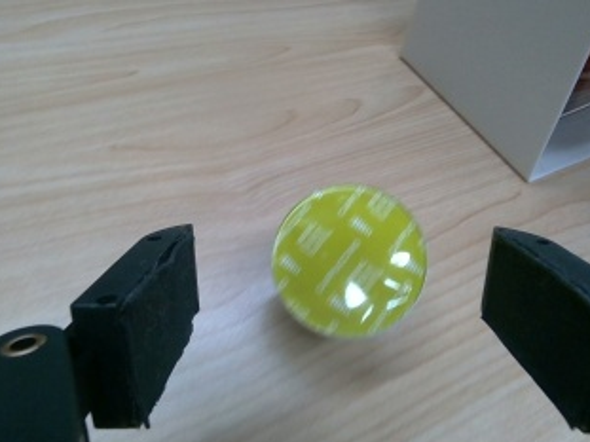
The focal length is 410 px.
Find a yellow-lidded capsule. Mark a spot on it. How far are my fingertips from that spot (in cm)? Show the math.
Where the fingertips would meet: pixel (335, 255), depth ≈ 11.4 cm
Yellow-lidded capsule: pixel (350, 258), depth ≈ 13.5 cm
Forward = object depth − fingertip depth = 13.5 − 11.4 = 2.1 cm
Right of the fingertips ≈ 0.7 cm
Down from the fingertips ≈ 0.3 cm
Distance = √(forward² + right² + down²) = √(2.1² + 0.7² + 0.3²) = 2.2 cm
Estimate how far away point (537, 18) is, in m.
0.192
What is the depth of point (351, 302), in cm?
13.3
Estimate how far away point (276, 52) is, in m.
0.268
